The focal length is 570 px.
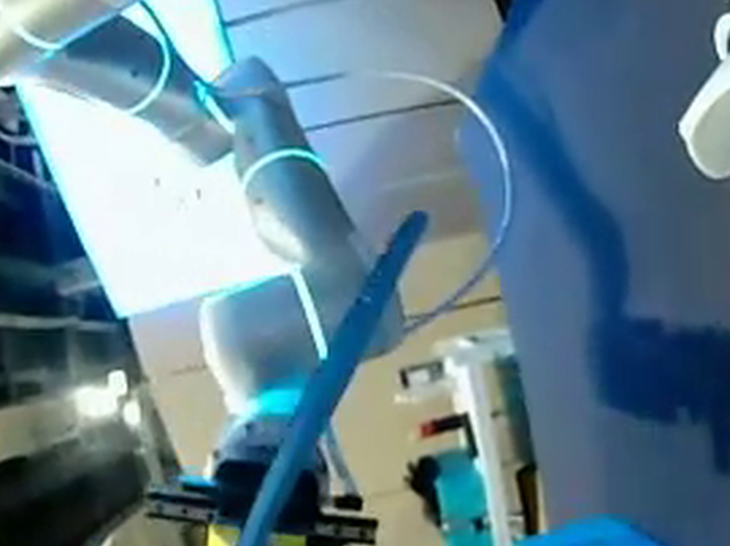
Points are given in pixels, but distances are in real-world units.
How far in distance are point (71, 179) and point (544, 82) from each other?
1497mm

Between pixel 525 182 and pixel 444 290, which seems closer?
pixel 525 182

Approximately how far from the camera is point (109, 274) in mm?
1791

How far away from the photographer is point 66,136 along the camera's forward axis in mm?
1550

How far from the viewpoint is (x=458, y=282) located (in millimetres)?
2274

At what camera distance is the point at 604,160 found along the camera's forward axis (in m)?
0.537

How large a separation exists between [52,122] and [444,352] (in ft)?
4.977

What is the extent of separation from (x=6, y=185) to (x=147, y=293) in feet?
11.687

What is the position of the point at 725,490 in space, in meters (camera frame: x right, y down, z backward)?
(0.313, 0.171, -0.391)

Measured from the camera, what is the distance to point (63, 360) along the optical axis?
460.8 centimetres

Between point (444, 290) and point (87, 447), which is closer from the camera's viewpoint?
point (444, 290)

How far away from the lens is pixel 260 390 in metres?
0.476

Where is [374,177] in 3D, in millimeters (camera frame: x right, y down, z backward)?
(39, -376, -2217)

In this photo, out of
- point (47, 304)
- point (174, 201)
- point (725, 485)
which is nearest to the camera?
point (725, 485)

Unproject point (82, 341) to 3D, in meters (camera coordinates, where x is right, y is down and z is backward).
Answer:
(-2.676, 0.599, -4.938)

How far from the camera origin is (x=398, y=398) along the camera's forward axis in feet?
6.673

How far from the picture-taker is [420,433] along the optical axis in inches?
79.18

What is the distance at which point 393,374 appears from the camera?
2305 millimetres

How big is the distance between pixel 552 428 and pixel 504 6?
2.001m

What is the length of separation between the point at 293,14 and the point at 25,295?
141.36 inches

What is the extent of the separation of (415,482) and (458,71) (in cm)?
162.3

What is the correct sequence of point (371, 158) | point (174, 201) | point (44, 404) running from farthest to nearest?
point (44, 404)
point (371, 158)
point (174, 201)

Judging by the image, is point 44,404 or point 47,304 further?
point 47,304
